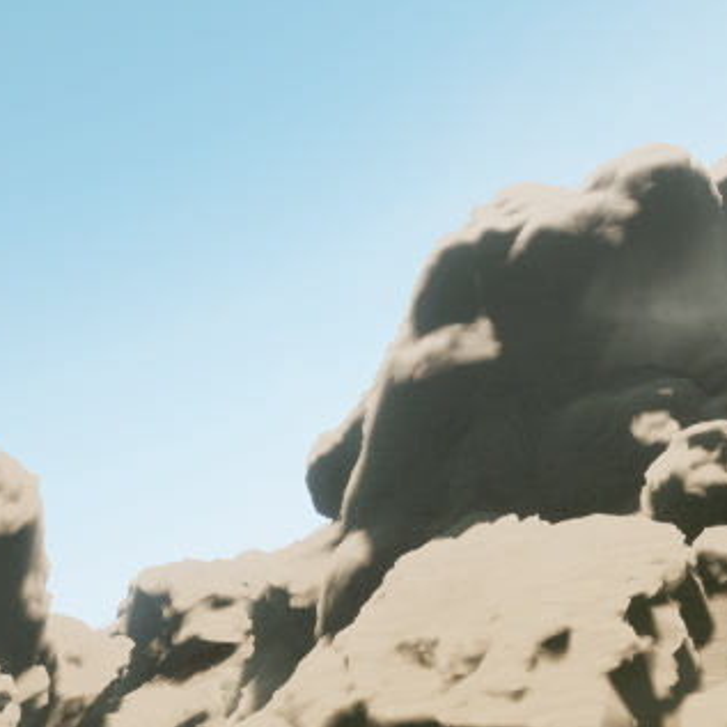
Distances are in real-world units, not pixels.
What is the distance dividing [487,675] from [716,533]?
60.9 feet

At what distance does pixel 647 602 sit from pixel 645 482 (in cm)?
1857

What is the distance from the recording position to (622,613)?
3998 centimetres

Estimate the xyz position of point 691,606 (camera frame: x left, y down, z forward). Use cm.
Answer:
(-1987, 1485, 4240)

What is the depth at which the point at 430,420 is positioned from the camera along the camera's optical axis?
2935 inches

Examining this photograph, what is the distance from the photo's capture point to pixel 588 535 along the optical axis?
164 ft

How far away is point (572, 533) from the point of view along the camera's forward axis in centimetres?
5119

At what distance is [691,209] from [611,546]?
141 feet

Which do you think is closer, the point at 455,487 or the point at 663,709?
the point at 663,709

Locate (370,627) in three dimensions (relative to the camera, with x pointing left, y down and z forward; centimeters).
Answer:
(-55, 1820, 4815)

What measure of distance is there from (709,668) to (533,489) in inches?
1151

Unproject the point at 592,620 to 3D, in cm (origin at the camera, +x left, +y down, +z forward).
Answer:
(-1309, 1476, 3990)

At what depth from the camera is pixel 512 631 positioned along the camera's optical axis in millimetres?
41549

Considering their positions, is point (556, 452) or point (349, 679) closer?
point (349, 679)

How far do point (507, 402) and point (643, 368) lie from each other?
525 inches

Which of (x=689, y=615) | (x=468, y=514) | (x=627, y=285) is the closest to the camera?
(x=689, y=615)

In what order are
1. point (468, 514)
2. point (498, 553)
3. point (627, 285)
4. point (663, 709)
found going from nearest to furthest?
point (663, 709), point (498, 553), point (468, 514), point (627, 285)

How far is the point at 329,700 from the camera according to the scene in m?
42.9

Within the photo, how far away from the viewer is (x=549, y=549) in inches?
1993

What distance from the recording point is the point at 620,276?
76.0 metres

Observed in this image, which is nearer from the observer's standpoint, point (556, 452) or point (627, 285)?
point (556, 452)

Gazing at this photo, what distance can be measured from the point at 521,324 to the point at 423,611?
128ft

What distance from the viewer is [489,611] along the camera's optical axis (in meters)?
44.6
